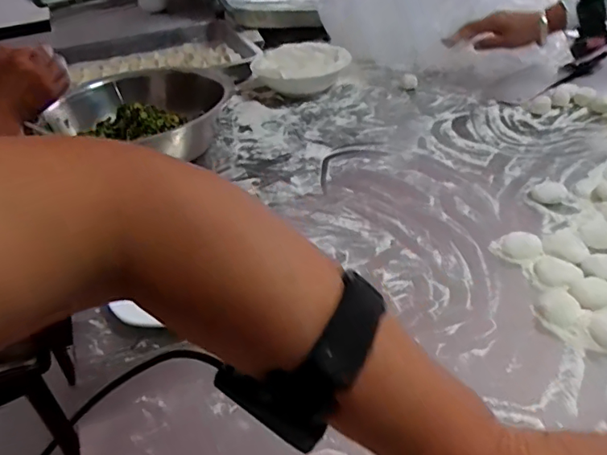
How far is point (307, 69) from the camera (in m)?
0.89
